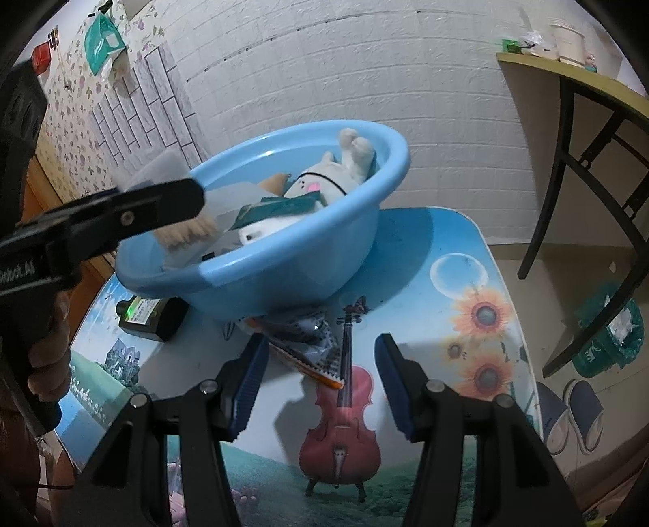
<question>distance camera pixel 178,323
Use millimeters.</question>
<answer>Pixel 178,323 sits about 211 mm away.</answer>
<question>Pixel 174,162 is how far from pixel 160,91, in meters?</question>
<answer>Around 0.862 m.</answer>
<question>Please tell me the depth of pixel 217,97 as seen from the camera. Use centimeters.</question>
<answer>55.9 cm from the camera.</answer>
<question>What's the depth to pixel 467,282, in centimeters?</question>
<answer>Maybe 16.9 cm.</answer>
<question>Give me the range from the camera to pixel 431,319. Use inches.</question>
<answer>That's 6.2 in.</answer>
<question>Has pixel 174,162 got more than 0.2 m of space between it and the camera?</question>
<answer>No.</answer>
